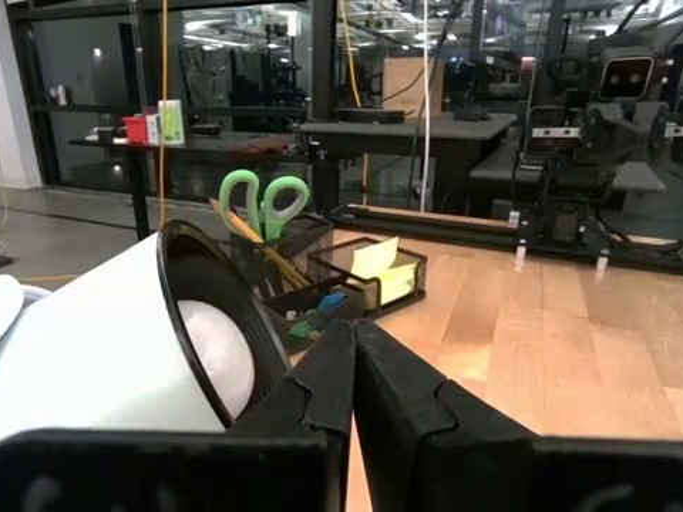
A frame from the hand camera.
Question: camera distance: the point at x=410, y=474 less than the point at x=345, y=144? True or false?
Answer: true

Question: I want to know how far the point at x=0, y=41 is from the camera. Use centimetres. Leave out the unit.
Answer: 390.6

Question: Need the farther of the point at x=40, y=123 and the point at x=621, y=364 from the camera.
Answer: point at x=40, y=123

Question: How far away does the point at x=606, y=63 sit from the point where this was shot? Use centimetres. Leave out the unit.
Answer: 50.3

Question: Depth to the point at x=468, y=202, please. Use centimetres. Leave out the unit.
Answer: 107.0

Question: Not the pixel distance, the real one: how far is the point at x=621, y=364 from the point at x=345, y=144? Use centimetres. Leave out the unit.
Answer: 84.6

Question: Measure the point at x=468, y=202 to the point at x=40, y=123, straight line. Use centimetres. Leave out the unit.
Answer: 475.7

